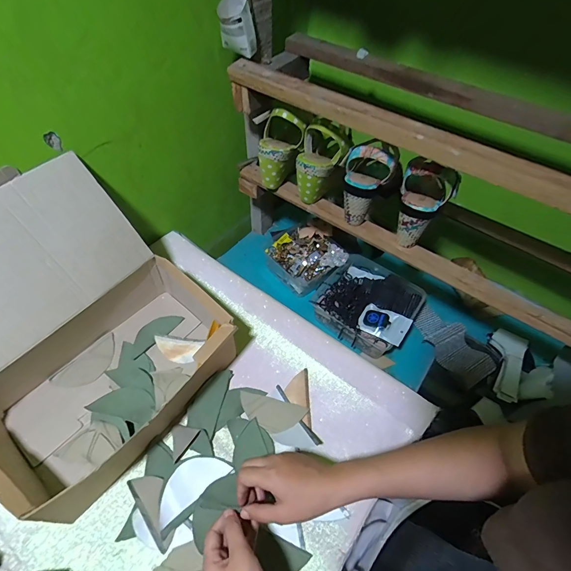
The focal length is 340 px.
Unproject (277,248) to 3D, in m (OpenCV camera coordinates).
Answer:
(-0.020, -0.089, 0.822)

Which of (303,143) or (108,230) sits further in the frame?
(303,143)

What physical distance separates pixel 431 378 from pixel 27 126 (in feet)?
2.609

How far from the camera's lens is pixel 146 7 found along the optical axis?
0.476 metres

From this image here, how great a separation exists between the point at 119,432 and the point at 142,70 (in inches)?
21.21

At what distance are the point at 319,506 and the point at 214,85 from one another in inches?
27.53

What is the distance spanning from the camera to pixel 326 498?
1.213 ft

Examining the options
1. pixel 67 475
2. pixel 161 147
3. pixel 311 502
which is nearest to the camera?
pixel 311 502

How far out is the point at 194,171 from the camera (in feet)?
2.335

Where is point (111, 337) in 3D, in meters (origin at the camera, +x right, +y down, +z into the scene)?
(-0.304, 0.090, 0.593)

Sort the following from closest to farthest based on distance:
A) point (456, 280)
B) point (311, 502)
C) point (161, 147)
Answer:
point (311, 502)
point (456, 280)
point (161, 147)

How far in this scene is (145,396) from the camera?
531 mm

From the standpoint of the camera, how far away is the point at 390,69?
22.31 inches

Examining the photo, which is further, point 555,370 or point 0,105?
point 555,370

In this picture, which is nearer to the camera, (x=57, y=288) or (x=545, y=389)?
(x=57, y=288)

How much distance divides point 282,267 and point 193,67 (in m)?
0.422

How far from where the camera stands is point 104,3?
0.435 metres

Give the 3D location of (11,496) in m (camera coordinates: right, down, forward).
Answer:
(-0.302, 0.233, 0.376)

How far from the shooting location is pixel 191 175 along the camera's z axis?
71.2cm

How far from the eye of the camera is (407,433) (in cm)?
52.3

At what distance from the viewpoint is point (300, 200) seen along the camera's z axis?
2.172 ft

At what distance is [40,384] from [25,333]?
118 mm

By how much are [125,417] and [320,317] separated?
423mm
